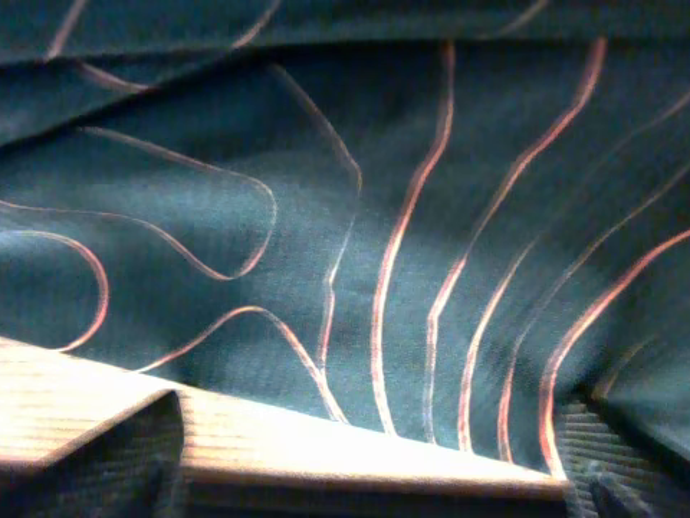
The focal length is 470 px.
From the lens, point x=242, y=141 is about 3.0 inches away.
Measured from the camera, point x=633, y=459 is 2.6 inches away.
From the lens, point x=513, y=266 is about 3.1 inches away.
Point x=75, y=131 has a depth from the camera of 3.1 inches.
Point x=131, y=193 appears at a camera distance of 3.3 inches.
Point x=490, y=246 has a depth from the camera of 3.0 inches.
